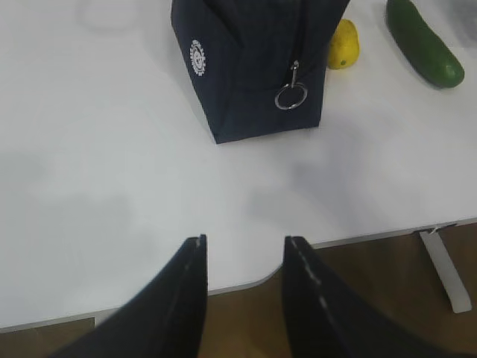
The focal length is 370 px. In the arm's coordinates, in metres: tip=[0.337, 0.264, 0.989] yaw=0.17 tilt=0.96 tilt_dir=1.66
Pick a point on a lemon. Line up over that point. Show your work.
Lemon: at (343, 46)
Where the gripper would land: (212, 351)
Offset right in the picture ≈ 0.137 m
Offset up in the picture ≈ 0.317 m
Picture right, in the arm's axes = (cos(yaw), sin(yaw)) = (cos(0.17), sin(0.17)) = (0.986, 0.169)
Picture up, in the arm's axes = (-sin(yaw), cos(yaw)) = (-0.169, 0.986)
Move = offset right · picture right + offset up · picture up = 0.137 · (0.986, 0.169) + 0.317 · (-0.169, 0.986) = (0.082, 0.336) m
Goal = tip + move = (0.337, 0.264) + (0.082, 0.336) = (0.419, 0.600) m
Distance to move = √(0.082² + 0.336²) = 0.346 m
Already lined up (within 0.02 m)? 0.346 ≥ 0.02, so no
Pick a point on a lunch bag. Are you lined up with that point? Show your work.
Lunch bag: at (253, 67)
Where the gripper would land: (212, 351)
Offset right in the picture ≈ 0.019 m
Offset up in the picture ≈ 0.193 m
Picture right, in the arm's axes = (cos(yaw), sin(yaw)) = (cos(0.17), sin(0.17)) = (0.986, 0.169)
Picture up, in the arm's axes = (-sin(yaw), cos(yaw)) = (-0.169, 0.986)
Move = offset right · picture right + offset up · picture up = 0.019 · (0.986, 0.169) + 0.193 · (-0.169, 0.986) = (-0.014, 0.194) m
Goal = tip + move = (0.337, 0.264) + (-0.014, 0.194) = (0.323, 0.458) m
Distance to move = √((-0.014)² + 0.194²) = 0.195 m
Lined up (within 0.02 m)? 0.195 ≥ 0.02, so no
